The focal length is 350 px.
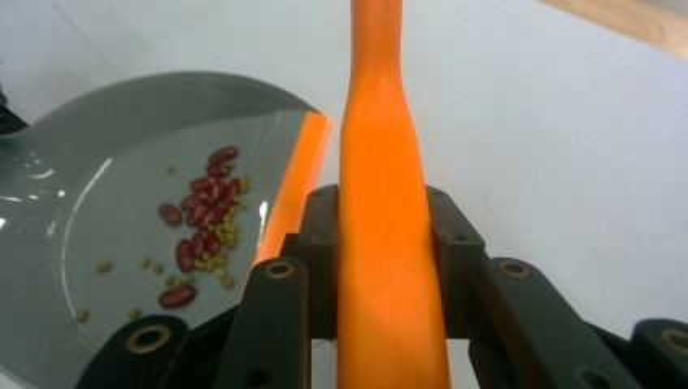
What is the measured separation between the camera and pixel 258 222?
190mm

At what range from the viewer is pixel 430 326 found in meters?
0.07

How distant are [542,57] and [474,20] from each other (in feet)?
0.20

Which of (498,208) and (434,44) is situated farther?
(434,44)

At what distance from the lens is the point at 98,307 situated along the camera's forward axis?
168 millimetres

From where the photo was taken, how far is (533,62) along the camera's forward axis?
254 mm

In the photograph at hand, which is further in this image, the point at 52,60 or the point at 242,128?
the point at 52,60

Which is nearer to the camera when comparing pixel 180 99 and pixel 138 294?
pixel 138 294

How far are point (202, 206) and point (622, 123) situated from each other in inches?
10.24

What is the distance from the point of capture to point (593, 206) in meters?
0.19

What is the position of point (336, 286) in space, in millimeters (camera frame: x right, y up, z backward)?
(-1, -21, -79)

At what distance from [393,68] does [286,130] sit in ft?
0.38

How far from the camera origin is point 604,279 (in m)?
0.17

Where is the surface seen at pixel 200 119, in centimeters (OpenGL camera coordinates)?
(-9.4, 4.9, -23.2)

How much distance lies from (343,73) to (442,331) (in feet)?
0.70

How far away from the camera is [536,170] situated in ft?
0.67

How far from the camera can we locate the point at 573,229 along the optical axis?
182 millimetres

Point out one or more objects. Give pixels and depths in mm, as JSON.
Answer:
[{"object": "handle", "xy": [387, 201], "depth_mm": 90}, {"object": "lip", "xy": [296, 177], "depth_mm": 203}, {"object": "pan", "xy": [98, 162], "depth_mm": 215}]
